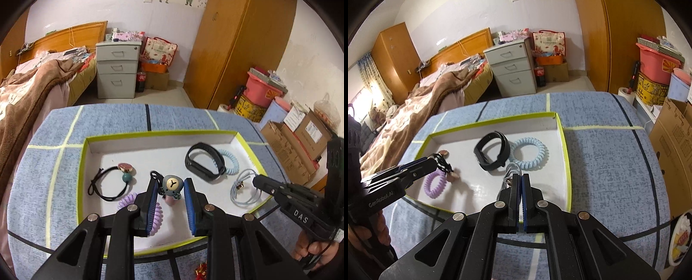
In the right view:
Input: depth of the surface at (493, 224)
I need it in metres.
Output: From the viewpoint of this photo, the surface at (493, 224) is 0.060 m away.
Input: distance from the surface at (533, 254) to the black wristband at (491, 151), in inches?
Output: The segment joining the surface at (533, 254) and the black wristband at (491, 151) has a length of 6.5 in.
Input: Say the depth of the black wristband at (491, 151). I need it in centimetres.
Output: The range from the camera to the black wristband at (491, 151) is 21.4 cm.
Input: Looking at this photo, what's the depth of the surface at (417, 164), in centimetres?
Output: The distance from the camera to the surface at (417, 164) is 12.7 cm.
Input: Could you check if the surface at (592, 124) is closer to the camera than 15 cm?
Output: no
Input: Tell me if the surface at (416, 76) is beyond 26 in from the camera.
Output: yes
